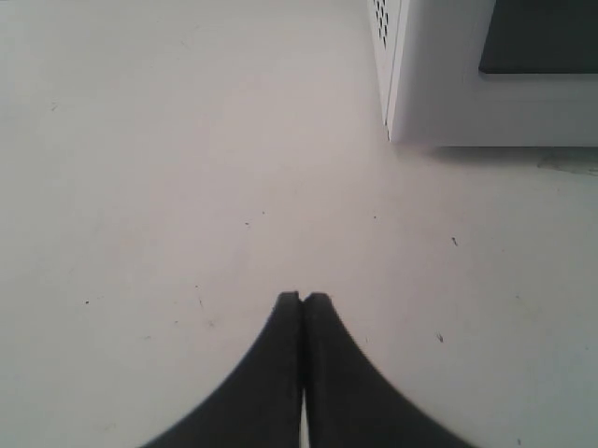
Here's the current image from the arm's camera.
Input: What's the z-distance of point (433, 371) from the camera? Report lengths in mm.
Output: 240
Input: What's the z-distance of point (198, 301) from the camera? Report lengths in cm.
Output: 27.4
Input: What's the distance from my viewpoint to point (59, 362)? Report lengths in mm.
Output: 247
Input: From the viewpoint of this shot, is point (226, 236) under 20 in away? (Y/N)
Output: Y
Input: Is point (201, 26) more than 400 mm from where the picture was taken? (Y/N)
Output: Y
